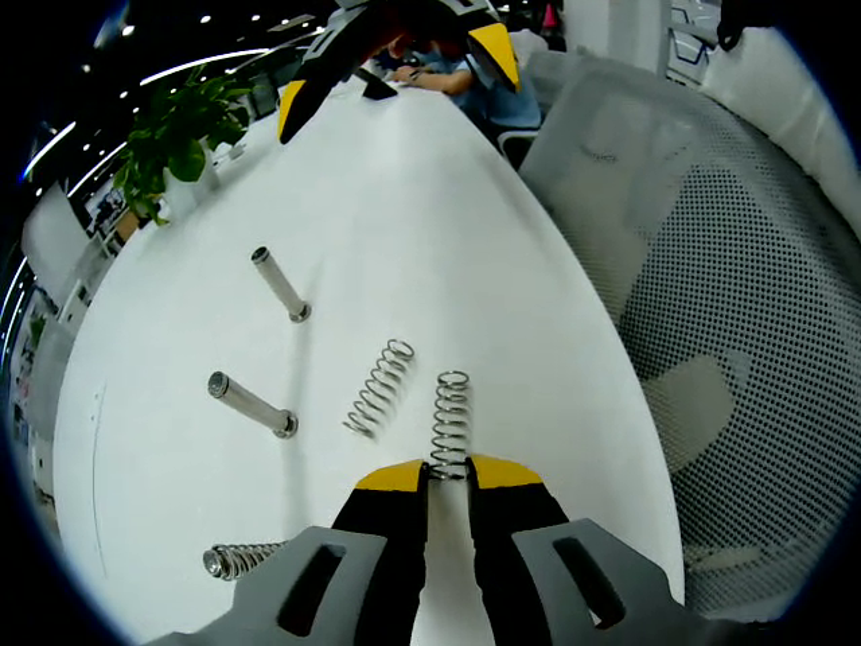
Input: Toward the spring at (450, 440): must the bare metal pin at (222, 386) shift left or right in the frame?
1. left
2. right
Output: 2.
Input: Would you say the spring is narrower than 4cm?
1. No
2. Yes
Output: 2.
